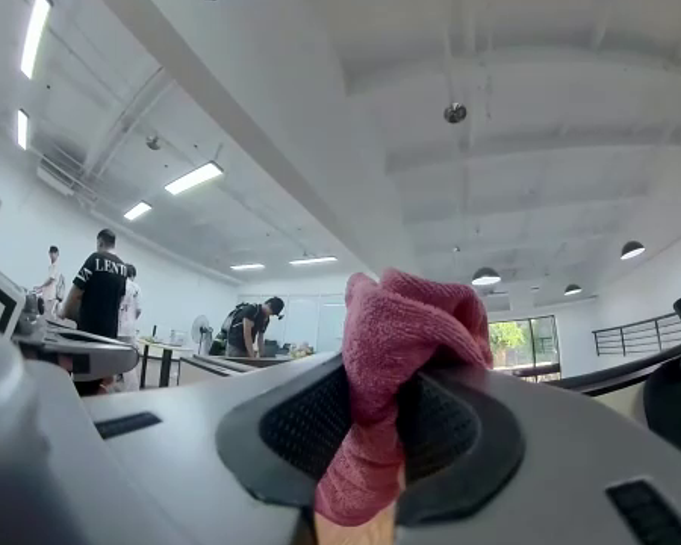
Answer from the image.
Taking depth into account, the surface at column 480, row 140 and the surface at column 397, row 383 are 3.53 meters apart.
Measured from the camera, the farther of the surface at column 397, row 383 and the surface at column 273, row 91 is the surface at column 273, row 91.
In this image, the depth of the surface at column 321, row 300 is roughly 5.67 meters.
The picture puts the surface at column 565, row 155 at a depth of 2.08 meters.
